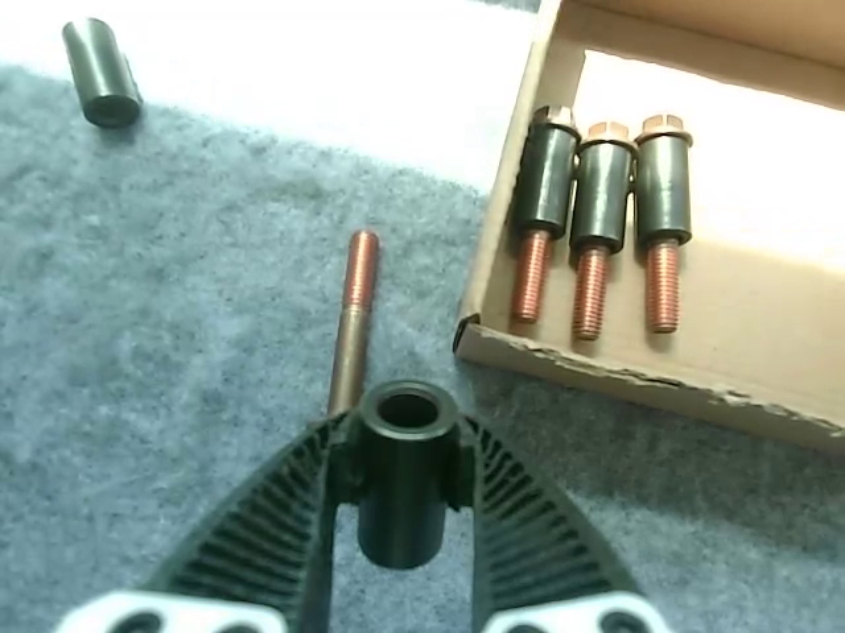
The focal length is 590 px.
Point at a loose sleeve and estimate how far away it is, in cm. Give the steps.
Position in the image: (102, 91)
Opposite edges: (73, 81), (128, 65)
Apparent span = √((128 − 73)² + (81 − 65)²) = 57 px
True span ≈ 1.9 cm
Depth = focal length × true span / apparent span = 590 × 1.9 / 57 = 19.7 cm
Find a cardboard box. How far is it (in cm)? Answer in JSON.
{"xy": [594, 369], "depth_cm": 15.3}
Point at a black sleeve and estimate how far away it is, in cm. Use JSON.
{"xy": [400, 517], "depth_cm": 11.9}
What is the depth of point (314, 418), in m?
0.19
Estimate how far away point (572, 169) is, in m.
0.21
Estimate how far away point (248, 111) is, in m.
0.22
